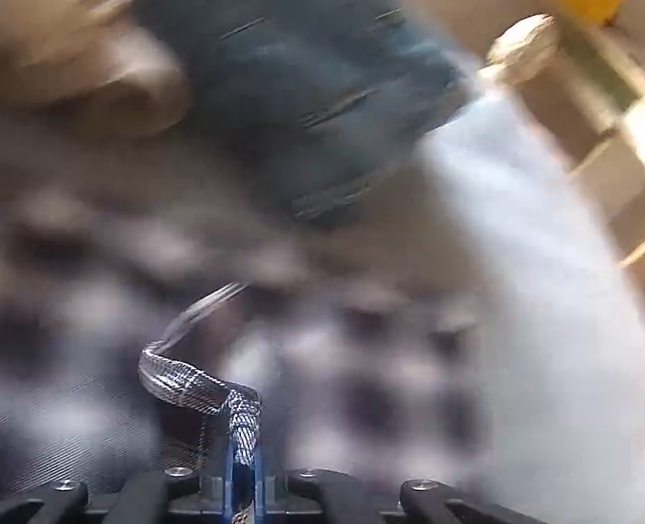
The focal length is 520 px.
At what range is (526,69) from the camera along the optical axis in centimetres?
74.7

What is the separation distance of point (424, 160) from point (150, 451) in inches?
13.35

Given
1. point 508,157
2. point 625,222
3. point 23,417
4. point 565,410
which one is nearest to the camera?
point 23,417

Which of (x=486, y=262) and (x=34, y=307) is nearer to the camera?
(x=34, y=307)

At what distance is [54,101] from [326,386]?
8.43 inches

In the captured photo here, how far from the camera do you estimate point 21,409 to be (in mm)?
164

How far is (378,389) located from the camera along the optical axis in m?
0.255

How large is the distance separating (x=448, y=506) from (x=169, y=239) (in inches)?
8.17

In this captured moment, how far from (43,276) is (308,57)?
199 millimetres

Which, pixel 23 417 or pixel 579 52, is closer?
pixel 23 417

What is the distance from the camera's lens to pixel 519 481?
0.866 ft

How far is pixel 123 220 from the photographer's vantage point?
9.75 inches

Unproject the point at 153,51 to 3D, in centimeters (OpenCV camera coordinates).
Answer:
(-9.4, -12.5, 27.3)

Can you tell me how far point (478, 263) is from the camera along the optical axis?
375 mm

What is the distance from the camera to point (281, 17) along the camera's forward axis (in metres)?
0.292

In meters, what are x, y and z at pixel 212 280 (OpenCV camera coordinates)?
(-0.054, 0.009, 0.250)

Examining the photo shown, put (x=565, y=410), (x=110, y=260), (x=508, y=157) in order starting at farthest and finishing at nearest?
(x=508, y=157)
(x=565, y=410)
(x=110, y=260)

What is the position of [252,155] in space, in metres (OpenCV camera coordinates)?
(-0.041, -0.065, 0.308)

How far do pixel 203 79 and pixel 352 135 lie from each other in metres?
0.096

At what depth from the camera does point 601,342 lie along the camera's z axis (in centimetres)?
40.8

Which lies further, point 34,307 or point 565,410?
point 565,410

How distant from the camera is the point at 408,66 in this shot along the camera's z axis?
1.089ft

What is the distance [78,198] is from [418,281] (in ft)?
0.681
